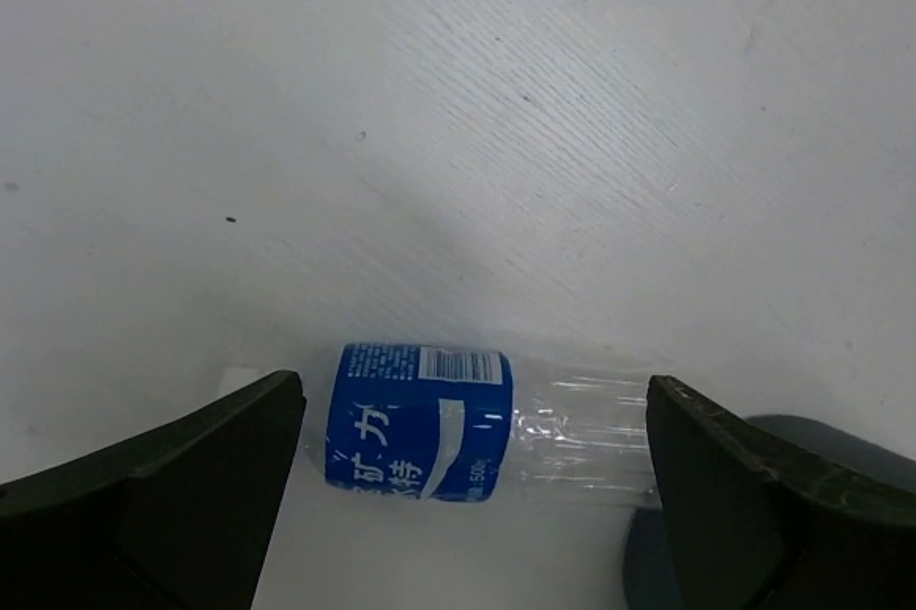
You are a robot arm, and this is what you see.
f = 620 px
end effector to the blue-labelled bottle near [423, 442] axial - 1.2 inches
